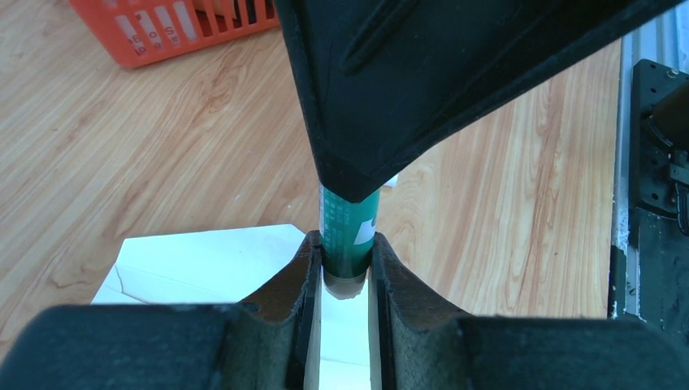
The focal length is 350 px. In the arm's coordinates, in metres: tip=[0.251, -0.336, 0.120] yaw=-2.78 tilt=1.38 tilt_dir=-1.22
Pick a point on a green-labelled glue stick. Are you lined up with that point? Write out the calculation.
Green-labelled glue stick: pixel (348, 218)
Where the gripper would land, going straight down: (347, 239)
Error right in the picture ≈ -0.002 m
Error up in the picture ≈ -0.012 m (measured parallel to the ground, though from here the point appears above the landing spot)
Picture right, in the arm's axes = (cos(yaw), sin(yaw)) = (cos(-2.78), sin(-2.78)) = (-0.935, -0.354)
Picture up, in the arm's axes = (-sin(yaw), cos(yaw)) = (0.354, -0.935)
Move = error right * picture right + error up * picture up = -0.002 * (-0.935, -0.354) + (-0.012) * (0.354, -0.935) = (-0.002, 0.012) m
Target = tip + move = (0.251, -0.336) + (-0.002, 0.012) = (0.249, -0.324) m
Length of the move = sqrt((-0.002)^2 + 0.012^2) = 0.012 m
Lined up (within 0.02 m)? 0.012 < 0.02, so yes
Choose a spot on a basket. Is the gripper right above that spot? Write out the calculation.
Basket: pixel (147, 30)
Where the gripper would land, going straight down: (347, 239)
Error right in the picture ≈ -0.161 m
Error up in the picture ≈ 0.196 m
Picture right, in the arm's axes = (cos(yaw), sin(yaw)) = (cos(-2.78), sin(-2.78)) = (-0.935, -0.354)
Picture up, in the arm's axes = (-sin(yaw), cos(yaw)) = (0.354, -0.935)
Move = error right * picture right + error up * picture up = -0.161 * (-0.935, -0.354) + 0.196 * (0.354, -0.935) = (0.220, -0.126) m
Target = tip + move = (0.251, -0.336) + (0.220, -0.126) = (0.471, -0.462) m
Length of the move = sqrt(0.220^2 + (-0.126)^2) = 0.254 m
Lined up (within 0.02 m)? 0.254 >= 0.02, so no
